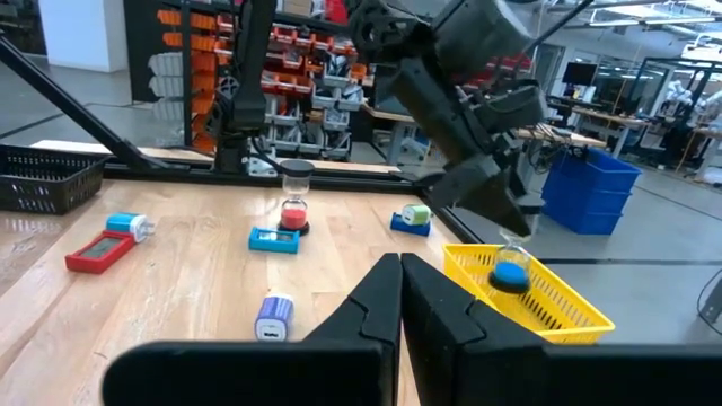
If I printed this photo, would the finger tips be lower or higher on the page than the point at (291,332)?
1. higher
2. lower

1.

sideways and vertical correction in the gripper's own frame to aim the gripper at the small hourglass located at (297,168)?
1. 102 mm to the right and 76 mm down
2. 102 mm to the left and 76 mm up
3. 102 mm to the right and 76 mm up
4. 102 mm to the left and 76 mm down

4.

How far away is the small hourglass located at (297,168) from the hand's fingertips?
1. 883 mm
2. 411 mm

2.

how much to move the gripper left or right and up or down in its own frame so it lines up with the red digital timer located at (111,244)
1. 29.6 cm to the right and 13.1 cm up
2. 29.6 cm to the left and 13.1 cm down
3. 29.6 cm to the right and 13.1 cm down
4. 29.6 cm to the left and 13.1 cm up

2.

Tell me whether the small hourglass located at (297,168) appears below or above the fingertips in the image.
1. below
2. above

2.

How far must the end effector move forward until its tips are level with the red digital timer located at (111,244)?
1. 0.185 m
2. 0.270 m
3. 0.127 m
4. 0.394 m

2.

